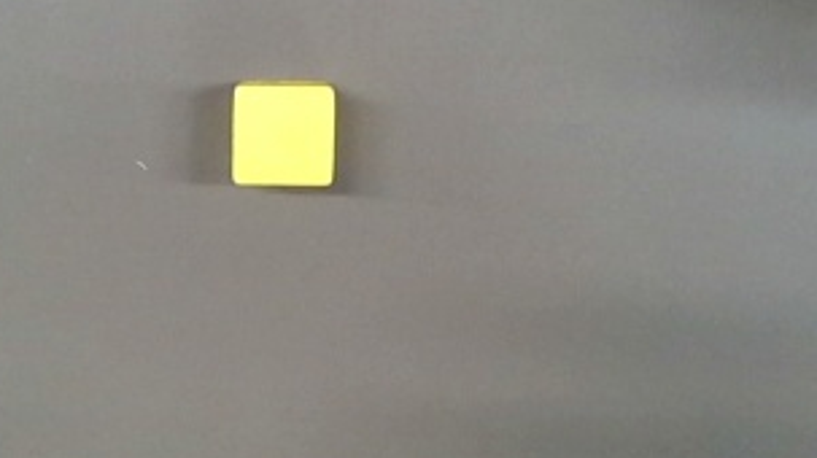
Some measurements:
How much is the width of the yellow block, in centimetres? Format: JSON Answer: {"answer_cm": 4.9}
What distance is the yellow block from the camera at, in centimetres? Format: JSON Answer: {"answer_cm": 51.6}
